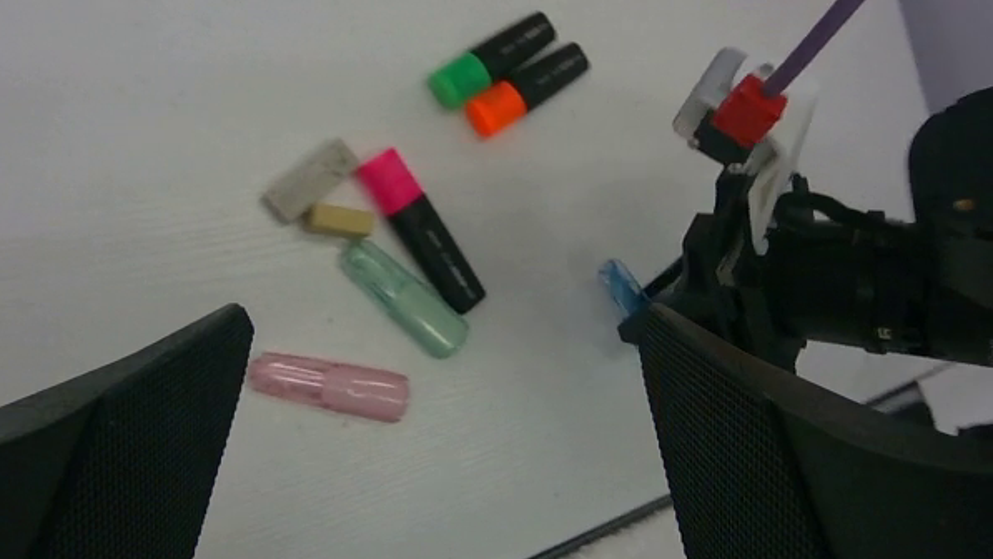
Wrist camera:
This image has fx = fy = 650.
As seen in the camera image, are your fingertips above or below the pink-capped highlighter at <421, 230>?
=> below
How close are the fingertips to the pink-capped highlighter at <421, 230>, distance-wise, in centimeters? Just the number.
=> 22.4
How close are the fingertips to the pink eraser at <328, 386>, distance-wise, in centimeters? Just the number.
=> 20.5
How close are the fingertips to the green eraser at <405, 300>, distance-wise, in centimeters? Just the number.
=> 21.7
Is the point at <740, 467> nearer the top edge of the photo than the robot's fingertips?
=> no
